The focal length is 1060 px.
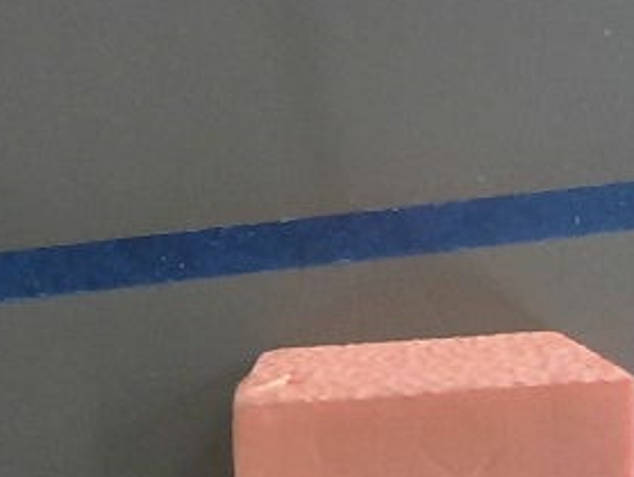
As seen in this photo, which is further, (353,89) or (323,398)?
(353,89)

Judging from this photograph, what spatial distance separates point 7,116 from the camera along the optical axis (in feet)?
0.71

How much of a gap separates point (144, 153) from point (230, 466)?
0.07 m

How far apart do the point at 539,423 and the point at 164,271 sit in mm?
91

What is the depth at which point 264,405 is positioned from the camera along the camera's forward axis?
15.3 centimetres

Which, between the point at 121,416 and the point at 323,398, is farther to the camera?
the point at 121,416

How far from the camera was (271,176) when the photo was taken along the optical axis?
8.38 inches

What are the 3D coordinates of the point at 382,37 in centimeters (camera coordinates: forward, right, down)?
(21.2, 1.3, -4.1)

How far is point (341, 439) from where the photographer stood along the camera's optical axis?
152 millimetres

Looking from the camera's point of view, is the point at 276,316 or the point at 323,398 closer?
the point at 323,398

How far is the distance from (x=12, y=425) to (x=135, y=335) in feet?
0.10

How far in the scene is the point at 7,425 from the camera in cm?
21.6

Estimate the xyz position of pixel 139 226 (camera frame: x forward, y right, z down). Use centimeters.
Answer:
(21.4, -3.5, -0.3)

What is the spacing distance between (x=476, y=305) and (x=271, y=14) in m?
0.07

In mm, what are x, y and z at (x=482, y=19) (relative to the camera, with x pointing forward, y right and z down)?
(211, 34, -44)

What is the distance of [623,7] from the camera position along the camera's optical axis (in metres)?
0.21

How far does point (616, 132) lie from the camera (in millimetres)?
210

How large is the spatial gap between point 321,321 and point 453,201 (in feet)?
0.12

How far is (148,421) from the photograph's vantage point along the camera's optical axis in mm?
214

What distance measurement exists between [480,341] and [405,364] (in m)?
0.03

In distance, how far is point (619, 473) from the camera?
0.15 meters
